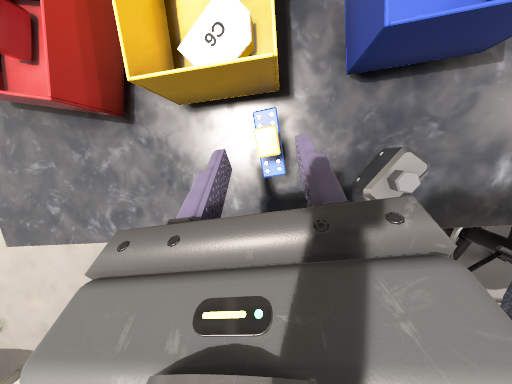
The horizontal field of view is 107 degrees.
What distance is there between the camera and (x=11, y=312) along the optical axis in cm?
162.2

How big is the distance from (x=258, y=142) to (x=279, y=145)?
2.6cm

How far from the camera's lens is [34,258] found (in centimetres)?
146.6

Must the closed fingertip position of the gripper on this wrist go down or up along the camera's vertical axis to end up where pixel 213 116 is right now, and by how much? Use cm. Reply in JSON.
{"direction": "up", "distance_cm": 6.7}

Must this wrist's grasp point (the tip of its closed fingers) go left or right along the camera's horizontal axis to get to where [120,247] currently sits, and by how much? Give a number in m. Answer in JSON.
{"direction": "left", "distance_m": 0.054}

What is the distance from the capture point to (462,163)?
216 millimetres

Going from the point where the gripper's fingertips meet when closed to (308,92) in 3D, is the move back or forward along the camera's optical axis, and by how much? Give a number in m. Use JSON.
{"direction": "forward", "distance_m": 0.074}

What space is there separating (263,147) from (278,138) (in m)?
0.025

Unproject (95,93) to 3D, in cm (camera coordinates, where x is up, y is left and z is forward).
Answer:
(11.3, 18.4, 21.8)

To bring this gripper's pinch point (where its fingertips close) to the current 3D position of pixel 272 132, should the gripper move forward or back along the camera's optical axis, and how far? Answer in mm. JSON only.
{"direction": "forward", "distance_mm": 31}

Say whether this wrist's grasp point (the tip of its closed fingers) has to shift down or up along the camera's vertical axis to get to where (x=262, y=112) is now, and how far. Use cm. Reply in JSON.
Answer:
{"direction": "up", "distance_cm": 5.8}

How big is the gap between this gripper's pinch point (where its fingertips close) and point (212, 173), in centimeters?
4.6

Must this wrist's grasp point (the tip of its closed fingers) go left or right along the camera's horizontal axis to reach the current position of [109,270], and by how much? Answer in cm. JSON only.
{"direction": "left", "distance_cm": 5.3}

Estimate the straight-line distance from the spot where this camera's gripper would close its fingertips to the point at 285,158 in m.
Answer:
0.099

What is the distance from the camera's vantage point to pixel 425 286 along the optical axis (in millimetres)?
41

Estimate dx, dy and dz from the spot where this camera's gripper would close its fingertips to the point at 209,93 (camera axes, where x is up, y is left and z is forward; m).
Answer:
(0.081, 0.057, 0.065)

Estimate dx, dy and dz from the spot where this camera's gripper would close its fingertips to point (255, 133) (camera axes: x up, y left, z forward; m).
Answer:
(0.026, 0.005, 0.034)

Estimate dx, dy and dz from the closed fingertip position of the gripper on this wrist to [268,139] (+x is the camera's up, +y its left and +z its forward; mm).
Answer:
(20, -8, 33)

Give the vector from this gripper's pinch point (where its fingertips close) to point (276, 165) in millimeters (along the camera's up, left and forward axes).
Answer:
(0, -19, 70)

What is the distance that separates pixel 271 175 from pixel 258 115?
2.67 inches
